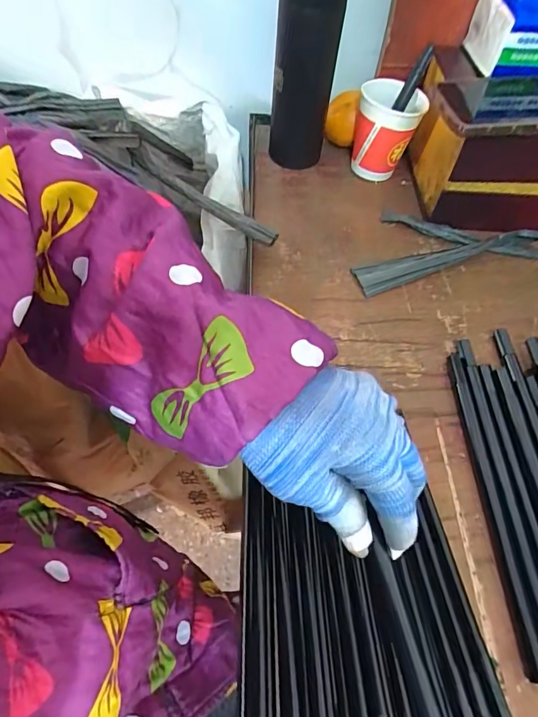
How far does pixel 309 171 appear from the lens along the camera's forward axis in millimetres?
531

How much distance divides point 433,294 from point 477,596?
267 millimetres

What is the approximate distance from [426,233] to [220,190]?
0.768 ft

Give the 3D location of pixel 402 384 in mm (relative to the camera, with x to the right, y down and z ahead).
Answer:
(115, 22, 373)

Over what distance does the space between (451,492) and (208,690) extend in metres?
0.24

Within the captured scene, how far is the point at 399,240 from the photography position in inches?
18.60

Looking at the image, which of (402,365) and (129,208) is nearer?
(129,208)

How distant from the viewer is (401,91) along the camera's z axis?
494mm

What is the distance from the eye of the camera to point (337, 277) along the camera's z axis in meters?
0.44

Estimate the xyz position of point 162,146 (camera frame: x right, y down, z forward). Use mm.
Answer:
(-131, -262, 535)

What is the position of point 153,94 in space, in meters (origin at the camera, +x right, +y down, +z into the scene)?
(-0.147, -0.334, 0.548)

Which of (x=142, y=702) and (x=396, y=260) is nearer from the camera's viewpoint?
(x=142, y=702)

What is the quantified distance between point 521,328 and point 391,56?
0.35m

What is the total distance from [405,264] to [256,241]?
154 mm

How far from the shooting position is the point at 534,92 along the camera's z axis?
0.44 metres

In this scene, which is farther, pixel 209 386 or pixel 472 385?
pixel 472 385

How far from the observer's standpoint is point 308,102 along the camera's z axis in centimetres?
53.0

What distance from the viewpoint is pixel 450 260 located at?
1.467 feet

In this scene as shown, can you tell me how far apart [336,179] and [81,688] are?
537 mm

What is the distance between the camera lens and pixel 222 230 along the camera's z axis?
19.38 inches

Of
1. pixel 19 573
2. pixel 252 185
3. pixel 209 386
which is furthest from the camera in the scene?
pixel 252 185

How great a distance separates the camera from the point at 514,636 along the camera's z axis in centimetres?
27.5

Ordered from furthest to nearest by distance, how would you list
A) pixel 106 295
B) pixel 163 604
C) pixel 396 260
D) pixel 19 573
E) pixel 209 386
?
pixel 396 260
pixel 163 604
pixel 19 573
pixel 106 295
pixel 209 386
